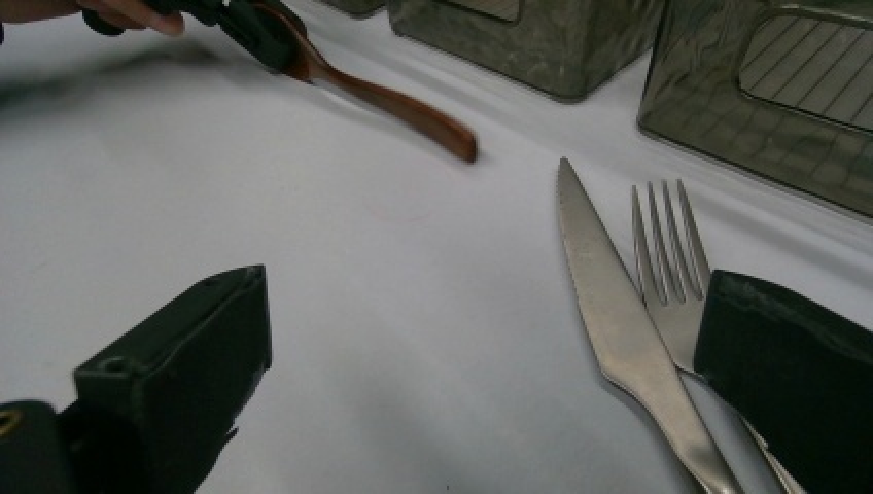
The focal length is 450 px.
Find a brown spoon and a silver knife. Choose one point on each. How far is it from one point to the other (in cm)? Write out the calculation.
Brown spoon: pixel (309, 68), depth ≈ 26.3 cm
Silver knife: pixel (635, 361), depth ≈ 13.3 cm
Gap in the image plane ≈ 19.3 cm
Depth gap = 26.3 - 13.3 = 13.0 cm
Distance = √(gap in the image plane² + depth gap²) = √(19.3² + 13.0²) = 23.3 cm
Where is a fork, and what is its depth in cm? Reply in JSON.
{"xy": [674, 276], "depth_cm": 15.1}
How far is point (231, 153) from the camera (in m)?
0.230
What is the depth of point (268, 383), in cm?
14.6
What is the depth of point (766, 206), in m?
0.166
